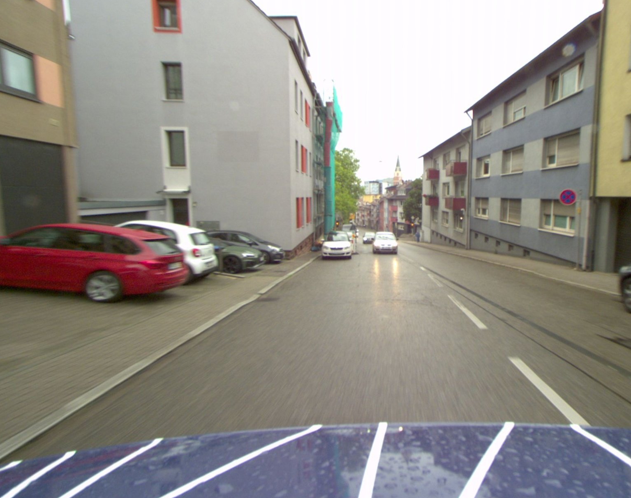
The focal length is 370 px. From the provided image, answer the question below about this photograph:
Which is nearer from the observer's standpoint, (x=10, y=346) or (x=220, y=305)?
(x=10, y=346)

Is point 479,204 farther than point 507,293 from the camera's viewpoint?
Yes

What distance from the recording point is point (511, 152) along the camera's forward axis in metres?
19.4

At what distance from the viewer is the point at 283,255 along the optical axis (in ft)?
59.2

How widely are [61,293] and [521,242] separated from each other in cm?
1838

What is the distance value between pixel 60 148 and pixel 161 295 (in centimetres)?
712

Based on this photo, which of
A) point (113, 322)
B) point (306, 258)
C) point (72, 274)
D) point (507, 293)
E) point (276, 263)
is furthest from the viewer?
point (306, 258)

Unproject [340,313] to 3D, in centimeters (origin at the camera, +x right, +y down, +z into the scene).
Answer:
(60, 132, 777)

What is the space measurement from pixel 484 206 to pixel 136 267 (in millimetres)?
22164

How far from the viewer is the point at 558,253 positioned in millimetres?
14262

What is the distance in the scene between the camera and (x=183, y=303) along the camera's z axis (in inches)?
368

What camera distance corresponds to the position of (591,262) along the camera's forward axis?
1210cm

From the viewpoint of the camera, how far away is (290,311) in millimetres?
8326

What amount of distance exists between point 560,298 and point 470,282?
299 cm

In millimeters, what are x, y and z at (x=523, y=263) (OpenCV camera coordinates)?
(9576, 697, 15668)

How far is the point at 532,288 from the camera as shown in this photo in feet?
31.4

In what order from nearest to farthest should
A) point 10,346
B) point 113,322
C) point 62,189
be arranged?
point 10,346
point 113,322
point 62,189

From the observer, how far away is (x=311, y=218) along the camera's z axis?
26708mm

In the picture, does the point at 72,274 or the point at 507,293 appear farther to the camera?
the point at 507,293

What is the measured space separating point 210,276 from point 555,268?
42.0 ft

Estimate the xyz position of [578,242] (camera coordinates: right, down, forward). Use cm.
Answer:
(998, -22, 1254)

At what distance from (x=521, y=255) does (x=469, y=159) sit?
430 inches

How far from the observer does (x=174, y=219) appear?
20.7 m
